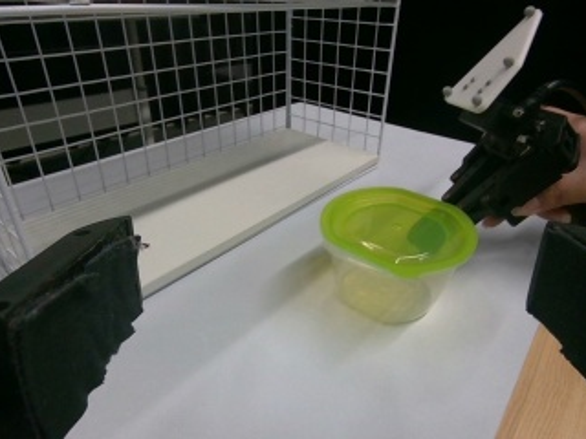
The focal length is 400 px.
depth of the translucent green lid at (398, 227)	29.1 centimeters
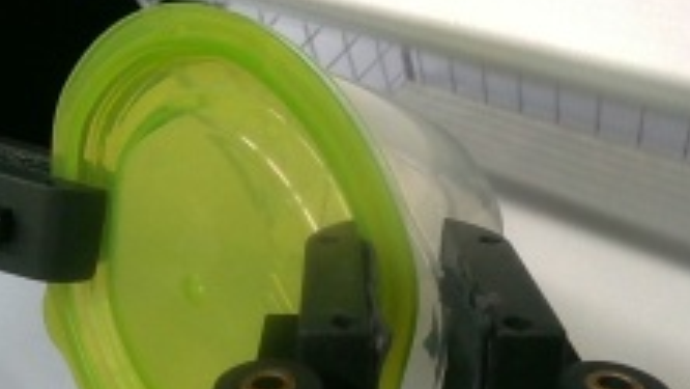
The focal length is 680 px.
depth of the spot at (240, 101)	12.1 centimeters
